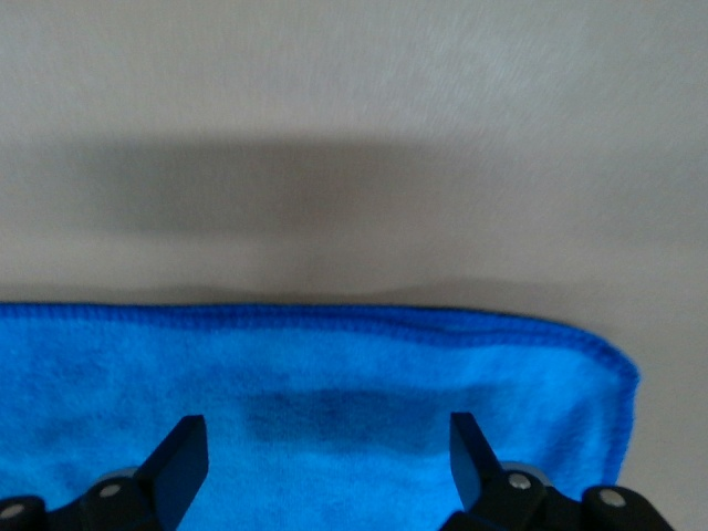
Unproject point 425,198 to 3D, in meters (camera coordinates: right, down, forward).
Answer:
(0.022, -0.022, 0.140)

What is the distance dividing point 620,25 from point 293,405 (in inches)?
6.41

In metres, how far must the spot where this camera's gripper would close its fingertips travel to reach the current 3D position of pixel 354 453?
0.017

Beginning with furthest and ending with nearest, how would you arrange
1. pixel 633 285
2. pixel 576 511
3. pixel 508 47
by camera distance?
pixel 633 285, pixel 508 47, pixel 576 511

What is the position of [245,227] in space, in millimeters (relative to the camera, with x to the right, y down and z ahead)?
(-38, -13, 144)

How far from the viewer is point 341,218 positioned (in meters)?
0.143

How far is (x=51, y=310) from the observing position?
155mm

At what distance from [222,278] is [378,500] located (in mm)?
109

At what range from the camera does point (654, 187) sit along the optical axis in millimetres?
136

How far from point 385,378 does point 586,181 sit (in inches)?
3.76

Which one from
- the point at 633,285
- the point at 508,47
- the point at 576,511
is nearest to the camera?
the point at 576,511

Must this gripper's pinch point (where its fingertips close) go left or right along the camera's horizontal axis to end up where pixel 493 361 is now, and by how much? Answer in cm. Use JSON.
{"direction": "right", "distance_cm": 6.1}

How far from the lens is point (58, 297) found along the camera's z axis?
0.506ft

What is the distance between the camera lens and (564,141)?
0.133m

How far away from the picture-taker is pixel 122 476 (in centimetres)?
11.5

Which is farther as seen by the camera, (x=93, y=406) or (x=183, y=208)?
(x=93, y=406)

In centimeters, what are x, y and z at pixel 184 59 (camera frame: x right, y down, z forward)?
(-5.2, -6.3, 12.8)

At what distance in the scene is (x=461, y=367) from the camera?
6.12 inches

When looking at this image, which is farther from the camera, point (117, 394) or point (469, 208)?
point (117, 394)

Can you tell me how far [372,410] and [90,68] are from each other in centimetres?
14.8

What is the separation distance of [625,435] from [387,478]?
0.093 m

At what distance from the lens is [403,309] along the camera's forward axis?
153 mm

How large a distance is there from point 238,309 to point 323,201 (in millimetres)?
50

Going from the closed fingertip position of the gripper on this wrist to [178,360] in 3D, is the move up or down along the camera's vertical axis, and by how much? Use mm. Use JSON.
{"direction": "up", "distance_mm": 26}

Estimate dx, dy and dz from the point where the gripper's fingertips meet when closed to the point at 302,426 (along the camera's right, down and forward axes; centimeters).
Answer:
(-1.0, 0.2, 0.1)

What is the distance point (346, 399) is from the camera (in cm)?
16.1

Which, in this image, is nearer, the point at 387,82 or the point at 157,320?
the point at 387,82
